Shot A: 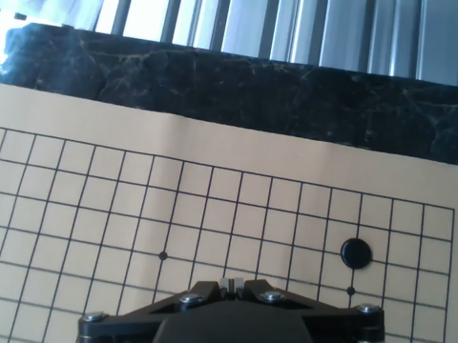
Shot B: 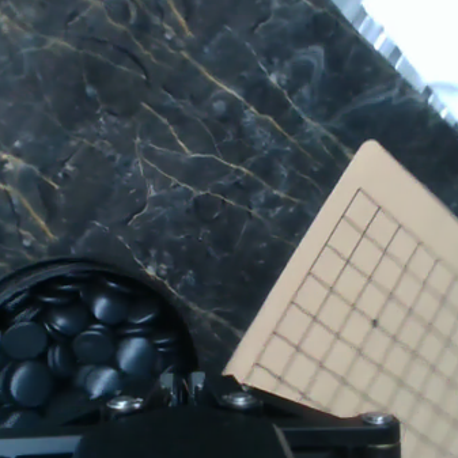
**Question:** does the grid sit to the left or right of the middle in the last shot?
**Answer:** Right

